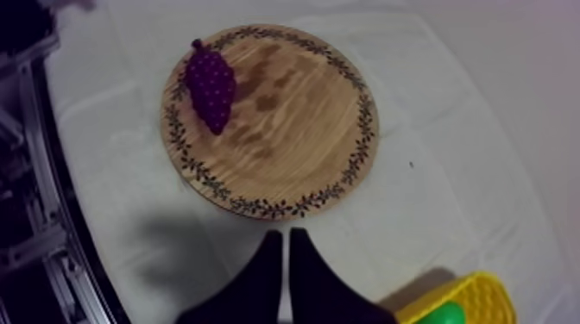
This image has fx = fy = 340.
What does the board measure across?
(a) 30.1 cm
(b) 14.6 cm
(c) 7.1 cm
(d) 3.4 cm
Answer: (a)
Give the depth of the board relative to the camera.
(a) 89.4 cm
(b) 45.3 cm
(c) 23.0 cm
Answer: (b)
